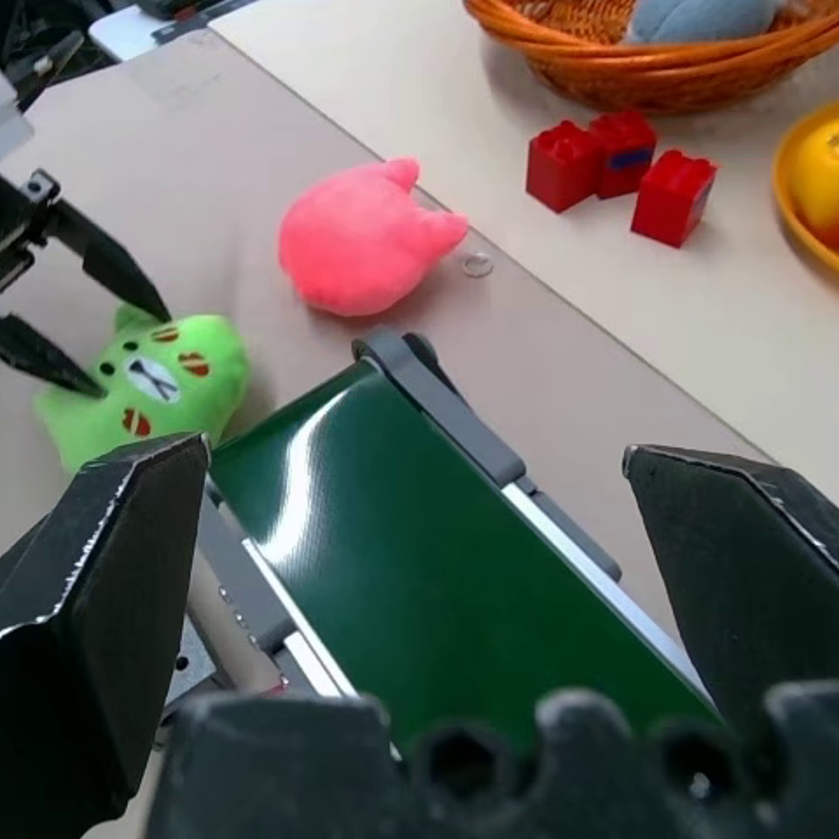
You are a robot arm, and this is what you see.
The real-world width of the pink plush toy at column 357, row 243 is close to 7.8 cm.
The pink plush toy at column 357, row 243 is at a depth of 35.5 cm.
